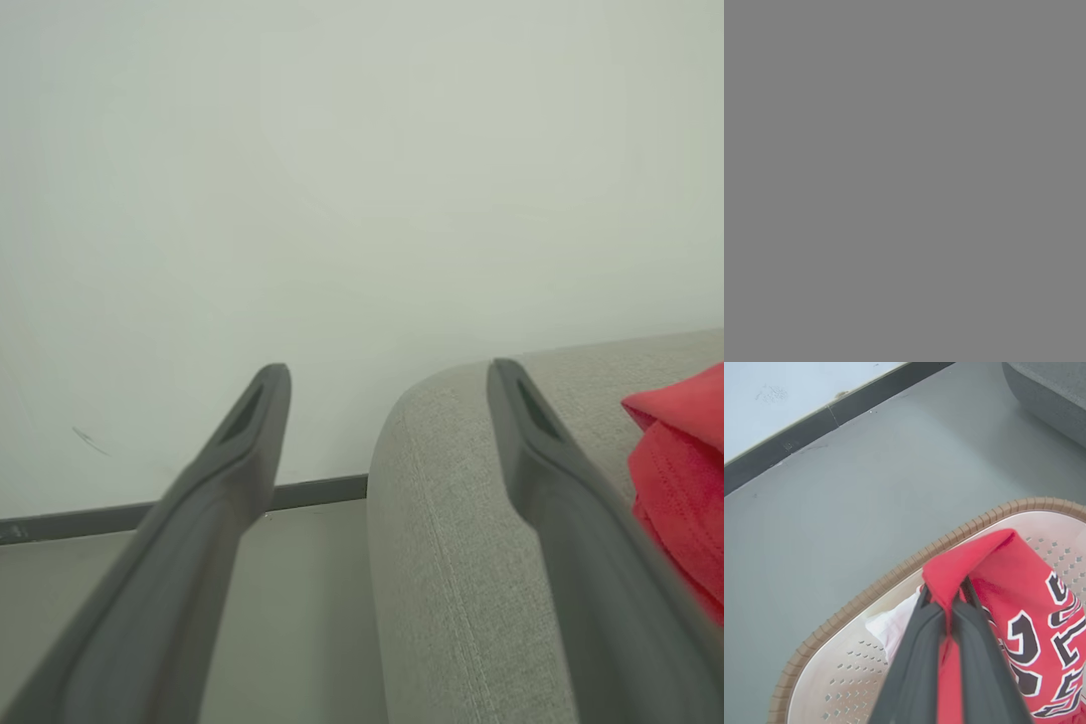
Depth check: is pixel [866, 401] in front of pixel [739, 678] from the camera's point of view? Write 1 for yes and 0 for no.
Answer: 0
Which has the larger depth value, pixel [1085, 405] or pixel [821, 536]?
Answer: Pixel [821, 536].
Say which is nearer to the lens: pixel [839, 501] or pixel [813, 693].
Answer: Pixel [813, 693].
